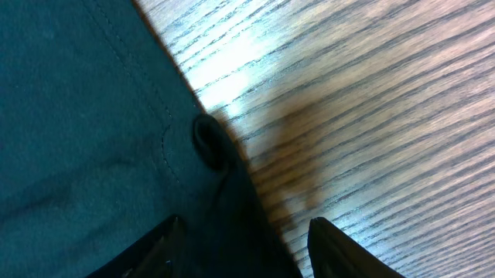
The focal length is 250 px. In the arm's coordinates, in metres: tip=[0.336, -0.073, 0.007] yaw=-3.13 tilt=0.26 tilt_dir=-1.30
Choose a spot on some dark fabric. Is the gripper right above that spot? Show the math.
Dark fabric: pixel (105, 170)
Going straight down, the gripper lands at: (247, 211)
Offset right in the image ≈ -0.065 m
Offset up in the image ≈ 0.017 m
Image right, in the arm's axes = (cos(yaw), sin(yaw)) = (cos(-3.13), sin(-3.13)) = (-1.000, -0.012)
Image up, in the arm's axes = (-sin(yaw), cos(yaw)) = (0.012, -1.000)
Move = offset right * image right + offset up * image up = -0.065 * (-1.000, -0.012) + 0.017 * (0.012, -1.000) = (0.065, -0.016) m
New position = tip + move = (0.336, -0.073) + (0.065, -0.016) = (0.401, -0.089) m
Distance to move = sqrt(0.065^2 + (-0.016)^2) = 0.067 m
Lined up (within 0.02 m)? 0.067 >= 0.02, so no
